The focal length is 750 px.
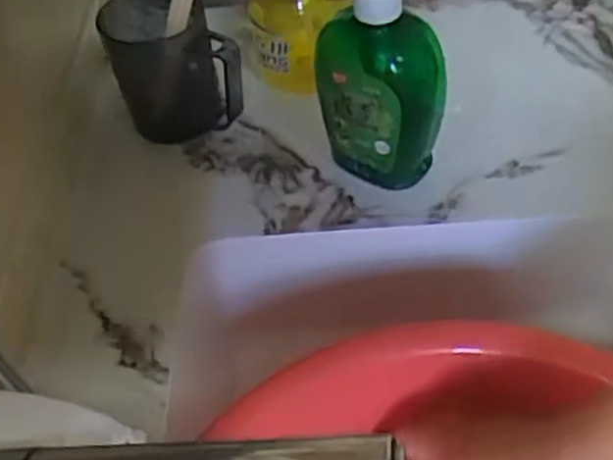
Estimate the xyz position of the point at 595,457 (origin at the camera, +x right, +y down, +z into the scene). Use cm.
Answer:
(14.1, 11.1, 36.1)

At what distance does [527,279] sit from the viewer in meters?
0.556

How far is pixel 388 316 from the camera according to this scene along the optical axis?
0.576 m

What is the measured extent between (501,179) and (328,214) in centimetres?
13.2

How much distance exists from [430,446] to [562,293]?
0.192 meters

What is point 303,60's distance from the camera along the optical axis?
672 mm

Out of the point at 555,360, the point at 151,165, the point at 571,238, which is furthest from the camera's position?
the point at 151,165

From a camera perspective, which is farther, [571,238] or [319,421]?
[571,238]

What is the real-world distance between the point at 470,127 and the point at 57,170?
0.322 meters

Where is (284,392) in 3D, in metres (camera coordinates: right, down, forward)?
(-0.013, 0.098, 0.454)

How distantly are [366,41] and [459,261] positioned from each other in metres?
0.179

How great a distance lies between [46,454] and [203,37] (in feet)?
1.282

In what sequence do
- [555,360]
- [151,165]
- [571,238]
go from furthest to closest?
[151,165] → [571,238] → [555,360]

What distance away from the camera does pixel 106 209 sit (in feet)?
2.029

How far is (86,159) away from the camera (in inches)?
23.16

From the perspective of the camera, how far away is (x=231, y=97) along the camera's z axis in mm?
591

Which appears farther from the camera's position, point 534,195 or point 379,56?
point 534,195

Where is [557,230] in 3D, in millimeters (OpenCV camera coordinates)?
(182, 0, 534)

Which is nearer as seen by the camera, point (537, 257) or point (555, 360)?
point (555, 360)

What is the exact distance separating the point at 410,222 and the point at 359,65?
12.2 cm

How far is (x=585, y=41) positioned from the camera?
643 mm

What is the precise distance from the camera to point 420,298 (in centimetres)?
56.8

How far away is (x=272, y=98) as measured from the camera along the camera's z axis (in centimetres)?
73.1
